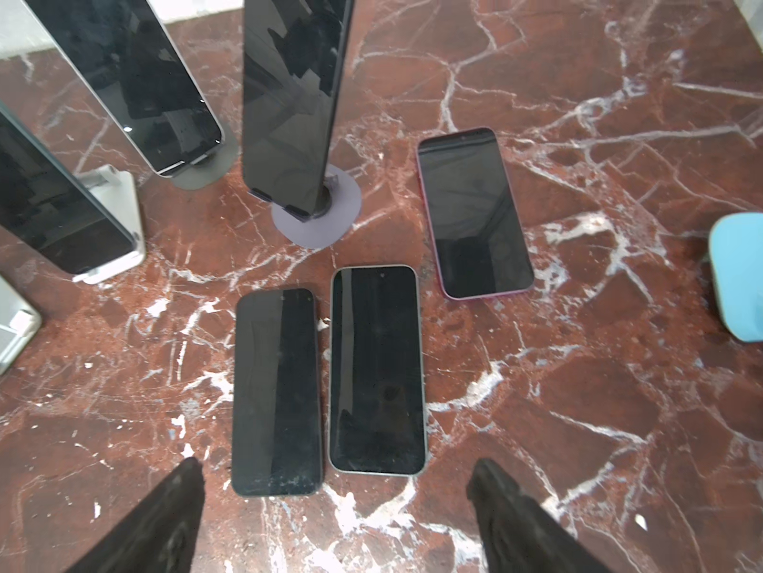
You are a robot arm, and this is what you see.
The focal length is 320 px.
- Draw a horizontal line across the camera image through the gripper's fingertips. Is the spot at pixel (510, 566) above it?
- no
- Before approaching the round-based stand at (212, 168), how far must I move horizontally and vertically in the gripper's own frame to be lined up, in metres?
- 0.132 metres left / 0.043 metres up
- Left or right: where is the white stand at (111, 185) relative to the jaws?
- left
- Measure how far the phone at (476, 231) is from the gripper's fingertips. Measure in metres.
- 0.232 metres
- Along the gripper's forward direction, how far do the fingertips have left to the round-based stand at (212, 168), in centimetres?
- 29.4 centimetres
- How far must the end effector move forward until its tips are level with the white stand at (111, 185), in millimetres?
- 288 millimetres
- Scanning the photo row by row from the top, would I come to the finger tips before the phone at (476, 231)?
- no
